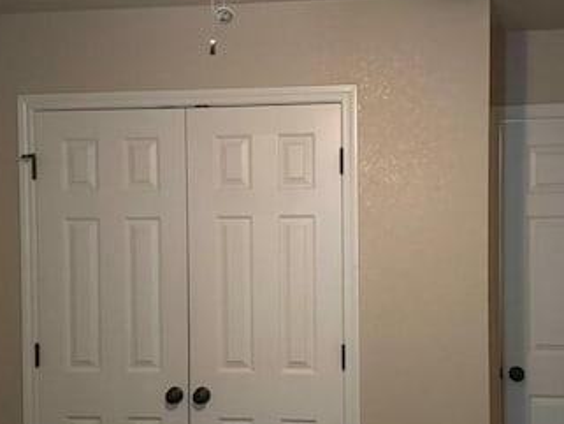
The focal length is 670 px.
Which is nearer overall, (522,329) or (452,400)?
(452,400)

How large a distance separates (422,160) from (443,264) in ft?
1.31

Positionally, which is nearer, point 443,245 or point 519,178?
point 443,245

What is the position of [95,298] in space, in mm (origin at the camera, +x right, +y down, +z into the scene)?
(-752, 352, 2749)

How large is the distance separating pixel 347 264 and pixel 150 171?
2.85 ft

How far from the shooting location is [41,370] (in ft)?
9.06

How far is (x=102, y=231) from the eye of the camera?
2.75 m

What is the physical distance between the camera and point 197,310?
268 centimetres

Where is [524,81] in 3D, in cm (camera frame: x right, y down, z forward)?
(108, -57, 300)

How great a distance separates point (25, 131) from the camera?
2.81 metres

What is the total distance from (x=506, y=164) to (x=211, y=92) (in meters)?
1.34

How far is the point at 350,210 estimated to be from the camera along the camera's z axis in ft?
8.47

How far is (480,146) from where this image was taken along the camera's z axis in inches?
98.9

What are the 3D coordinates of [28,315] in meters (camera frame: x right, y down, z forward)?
(-1.03, 0.42, 2.77)

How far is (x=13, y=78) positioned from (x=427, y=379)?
205 centimetres

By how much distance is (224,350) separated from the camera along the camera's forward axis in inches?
105

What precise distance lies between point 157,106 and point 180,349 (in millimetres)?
969

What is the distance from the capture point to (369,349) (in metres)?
2.54

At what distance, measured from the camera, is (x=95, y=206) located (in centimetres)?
276

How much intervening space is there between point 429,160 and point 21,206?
1.64 m

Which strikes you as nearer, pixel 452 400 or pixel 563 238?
pixel 452 400
